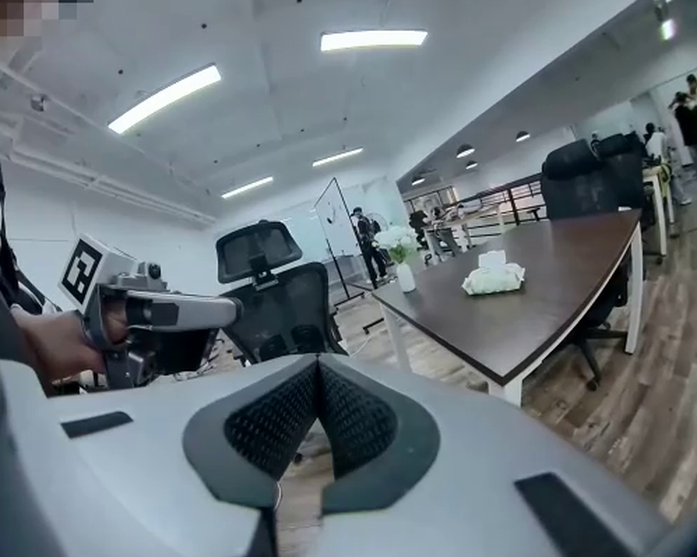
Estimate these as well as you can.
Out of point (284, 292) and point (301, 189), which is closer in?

point (284, 292)

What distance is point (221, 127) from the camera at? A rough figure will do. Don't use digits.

two hundred seventy-seven centimetres

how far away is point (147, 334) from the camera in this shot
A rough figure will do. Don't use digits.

fifteen centimetres

